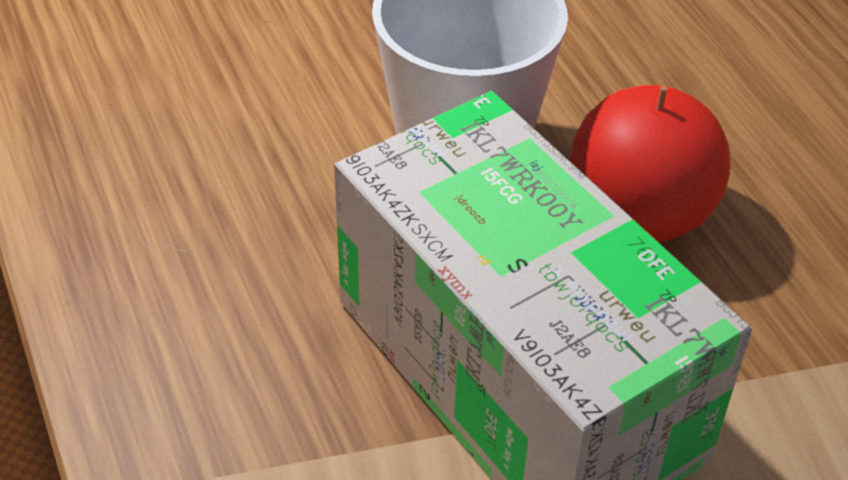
Q: Let me know whether the cup located at 467,47 is farther from the camera than 100 centimetres. Yes or no?
A: no
Q: Which is further into the scene, the spot at pixel 387,414 or the box located at 531,304?
A: the spot at pixel 387,414
Q: Please estimate how far the cup located at 467,47 lies from the spot at pixel 567,172. A rough figure will do. Say it as you would aloud.
A: twelve centimetres
